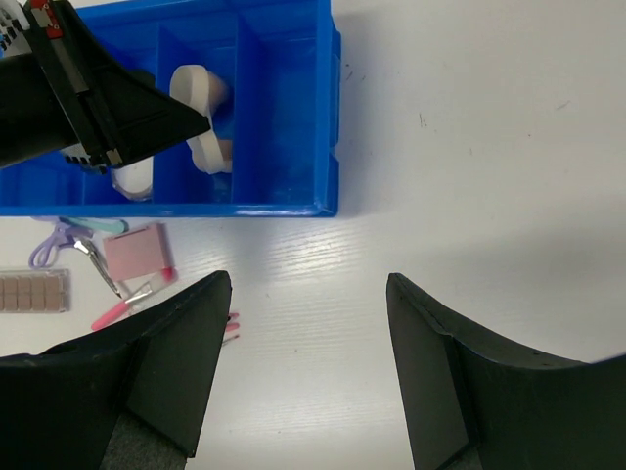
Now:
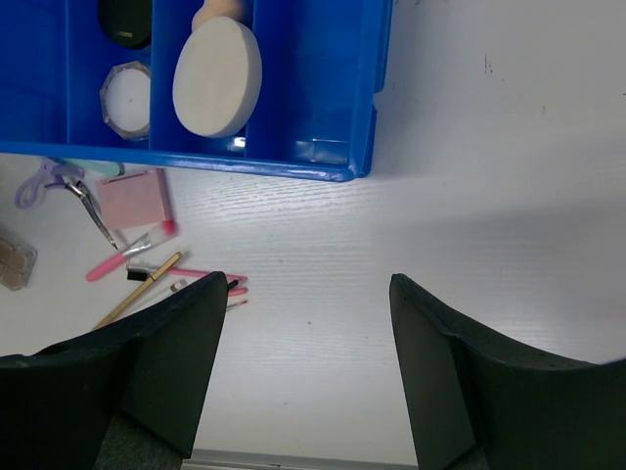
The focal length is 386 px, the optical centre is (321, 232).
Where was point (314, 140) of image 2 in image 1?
[290, 190]
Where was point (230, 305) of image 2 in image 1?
[225, 339]
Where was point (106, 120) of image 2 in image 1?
[114, 185]
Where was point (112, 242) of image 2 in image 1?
[117, 292]
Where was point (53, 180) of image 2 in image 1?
[65, 241]
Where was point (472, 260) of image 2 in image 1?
[431, 280]
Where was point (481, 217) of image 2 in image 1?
[434, 242]
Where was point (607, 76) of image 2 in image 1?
[515, 123]
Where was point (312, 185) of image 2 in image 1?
[289, 227]
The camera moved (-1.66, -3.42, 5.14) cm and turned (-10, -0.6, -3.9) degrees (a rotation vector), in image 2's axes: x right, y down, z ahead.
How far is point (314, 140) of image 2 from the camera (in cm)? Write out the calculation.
Same point in image 1: (290, 190)
Lens distortion: small
Without the rotation = (290, 190) rotated by (10, 0.6, 3.9) degrees = (298, 118)
Disparity in y = 118 - 140 = -22 px
Pixels from centre = 118 - 232 = -114 px
Depth = (focal length · move down - pixels from centre · move ahead) / disparity = (386 · (-3.42) - (-114) · 5.14) / (-22) = (-1320.12 - (-585.96)) / (-22) = -734.16 / (-22) = 33.4 cm
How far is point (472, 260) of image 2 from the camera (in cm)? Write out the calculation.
Same point in image 1: (431, 280)
Lens distortion: small
Without the rotation = (431, 280) rotated by (10, 0.6, 3.9) degrees = (433, 220)
Disparity in y = 220 - 260 = -40 px
Pixels from centre = 220 - 232 = -12 px
Depth = (focal length · move down - pixels from centre · move ahead) / disparity = (386 · (-3.42) - (-12) · 5.14) / (-40) = (-1320.12 - (-61.68)) / (-40) = -1258.44 / (-40) = 31.5 cm
